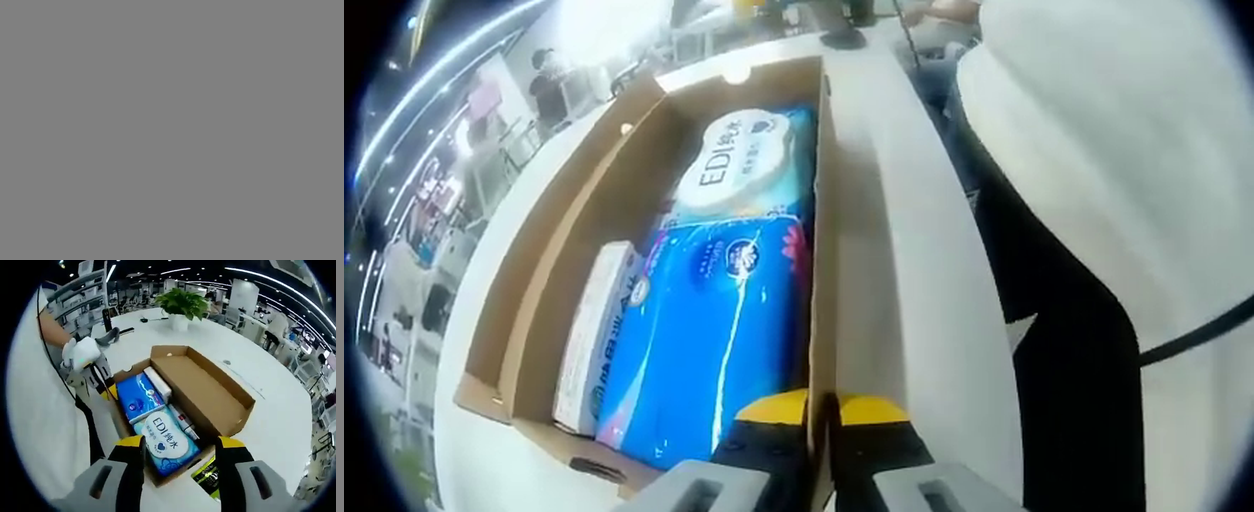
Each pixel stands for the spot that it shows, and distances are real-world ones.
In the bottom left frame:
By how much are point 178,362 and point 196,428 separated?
21.0cm

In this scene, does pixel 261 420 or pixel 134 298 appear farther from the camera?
pixel 134 298

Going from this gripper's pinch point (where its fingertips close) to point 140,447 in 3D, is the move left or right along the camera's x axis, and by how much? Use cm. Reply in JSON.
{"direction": "left", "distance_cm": 4.3}

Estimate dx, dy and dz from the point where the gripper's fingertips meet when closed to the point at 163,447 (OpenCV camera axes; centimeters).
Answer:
(-3.7, 5.8, 6.2)

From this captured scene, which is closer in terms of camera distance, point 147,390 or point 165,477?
point 165,477

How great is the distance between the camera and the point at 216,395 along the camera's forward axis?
278 mm

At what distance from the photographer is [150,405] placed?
25.2cm

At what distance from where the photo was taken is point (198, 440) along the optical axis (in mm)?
240

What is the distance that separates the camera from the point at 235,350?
0.580m

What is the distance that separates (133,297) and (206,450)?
553.9cm

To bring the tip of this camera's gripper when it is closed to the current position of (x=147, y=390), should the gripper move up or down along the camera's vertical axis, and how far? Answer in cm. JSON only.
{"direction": "up", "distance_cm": 5.1}

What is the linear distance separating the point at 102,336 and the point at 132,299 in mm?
4606

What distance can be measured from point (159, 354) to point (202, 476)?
366mm

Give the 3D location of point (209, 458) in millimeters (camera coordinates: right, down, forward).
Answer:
(81, 175, 227)

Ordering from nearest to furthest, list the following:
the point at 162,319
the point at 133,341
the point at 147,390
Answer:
the point at 147,390 < the point at 133,341 < the point at 162,319

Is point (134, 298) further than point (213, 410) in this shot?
Yes

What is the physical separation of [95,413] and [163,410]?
238mm

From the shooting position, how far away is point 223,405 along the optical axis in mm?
257

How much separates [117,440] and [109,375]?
172 millimetres

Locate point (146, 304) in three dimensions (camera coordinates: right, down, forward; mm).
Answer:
(-1469, -3997, 4058)

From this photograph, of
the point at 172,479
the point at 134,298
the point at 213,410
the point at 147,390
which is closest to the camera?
the point at 172,479

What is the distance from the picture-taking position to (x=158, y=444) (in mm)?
193

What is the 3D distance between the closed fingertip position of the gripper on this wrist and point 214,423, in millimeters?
96

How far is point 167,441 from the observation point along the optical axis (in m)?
0.198

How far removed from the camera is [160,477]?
0.541ft

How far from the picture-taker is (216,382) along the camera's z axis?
1.081 ft

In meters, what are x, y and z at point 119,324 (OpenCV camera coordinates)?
(-0.543, -0.606, 0.830)
